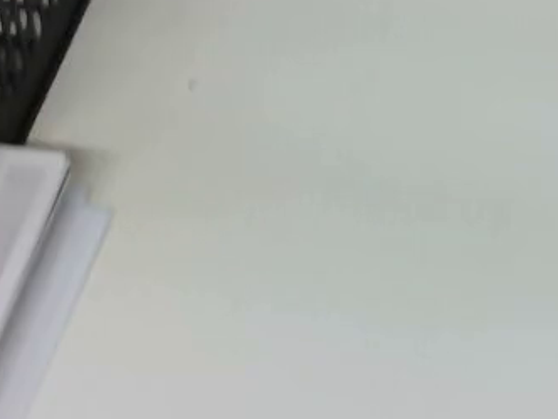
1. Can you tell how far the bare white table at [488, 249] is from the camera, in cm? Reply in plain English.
The distance from the camera to the bare white table at [488, 249] is 47.1 cm.
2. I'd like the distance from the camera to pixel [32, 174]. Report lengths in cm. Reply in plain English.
From the viewpoint of this photo, pixel [32, 174] is 49.0 cm away.
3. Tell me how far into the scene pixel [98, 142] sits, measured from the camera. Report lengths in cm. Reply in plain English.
From the lens, pixel [98, 142] is about 53.2 cm away.
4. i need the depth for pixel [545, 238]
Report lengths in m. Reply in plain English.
The depth of pixel [545, 238] is 0.472 m.
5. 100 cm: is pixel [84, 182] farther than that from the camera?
No.
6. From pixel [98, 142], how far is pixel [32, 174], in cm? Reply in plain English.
The Euclidean distance from pixel [98, 142] to pixel [32, 174] measures 5.2 cm.
